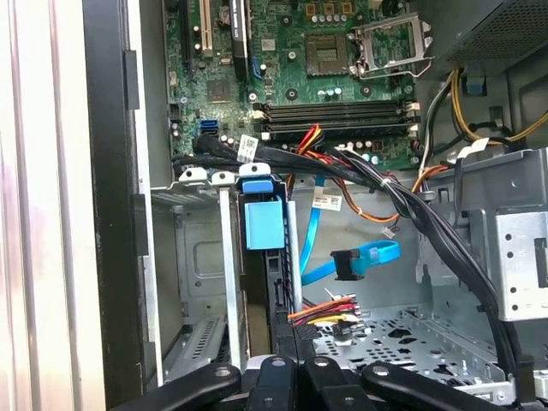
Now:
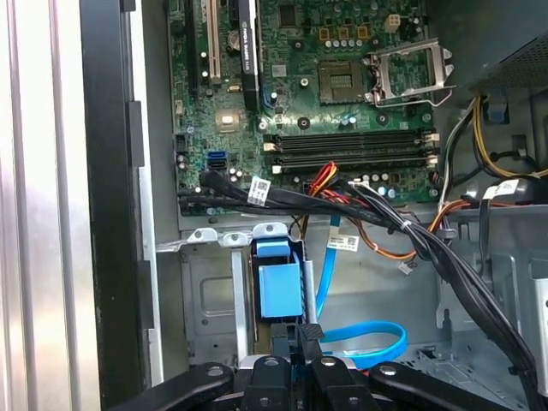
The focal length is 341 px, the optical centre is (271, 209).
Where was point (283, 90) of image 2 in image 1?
[272, 63]
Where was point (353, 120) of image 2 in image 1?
[338, 91]
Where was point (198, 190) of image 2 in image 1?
[191, 155]
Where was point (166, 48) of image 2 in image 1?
[160, 22]
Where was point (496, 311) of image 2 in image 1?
[466, 255]
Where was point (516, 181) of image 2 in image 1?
[487, 139]
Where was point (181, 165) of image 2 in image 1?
[175, 133]
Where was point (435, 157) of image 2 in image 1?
[415, 124]
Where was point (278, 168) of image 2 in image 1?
[267, 134]
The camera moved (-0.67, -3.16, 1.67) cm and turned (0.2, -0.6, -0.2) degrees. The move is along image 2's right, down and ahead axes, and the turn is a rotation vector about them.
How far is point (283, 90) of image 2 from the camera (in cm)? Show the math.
In image 1: (272, 63)
Lens distortion: small
With the camera's turn undone = (272, 63) rotated by (-0.2, 0.6, 0.2) degrees = (276, 64)
Disparity in y = 64 - 90 = -26 px
Pixels from centre = 64 - 209 = -145 px
Depth = (focal length × move down - pixels from centre × move ahead) / disparity = (341 × (-3.16) - (-145) × 1.67) / (-26) = (-1077.56 - (-242.15)) / (-26) = -835.41 / (-26) = 32.1 cm
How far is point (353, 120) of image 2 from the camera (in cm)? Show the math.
In image 1: (338, 91)
Lens distortion: small
With the camera's turn undone = (338, 91) rotated by (-0.2, 0.6, 0.2) degrees = (342, 92)
Disparity in y = 92 - 120 = -28 px
Pixels from centre = 92 - 209 = -117 px
Depth = (focal length × move down - pixels from centre × move ahead) / disparity = (341 × (-3.16) - (-117) × 1.67) / (-28) = (-1077.56 - (-195.39)) / (-28) = -882.17 / (-28) = 31.5 cm
